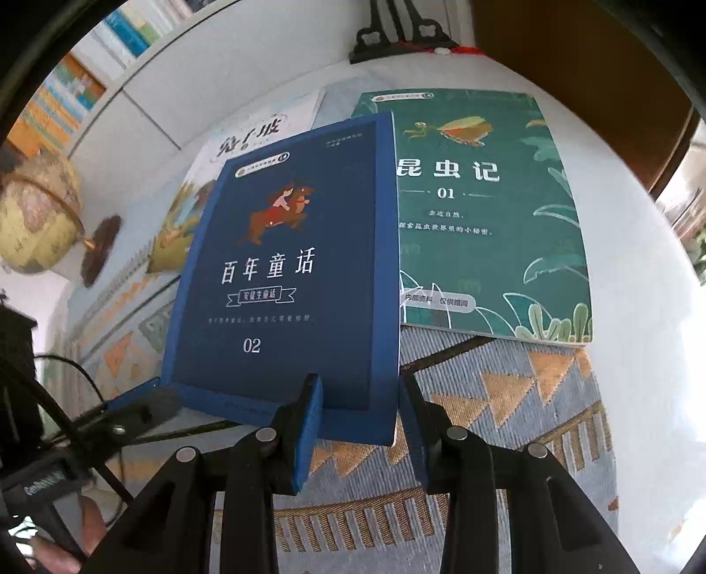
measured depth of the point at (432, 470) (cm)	6.6
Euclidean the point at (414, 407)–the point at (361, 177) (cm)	14.0
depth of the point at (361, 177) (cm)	16.0
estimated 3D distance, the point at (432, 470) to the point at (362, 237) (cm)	11.9
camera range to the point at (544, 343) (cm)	11.1
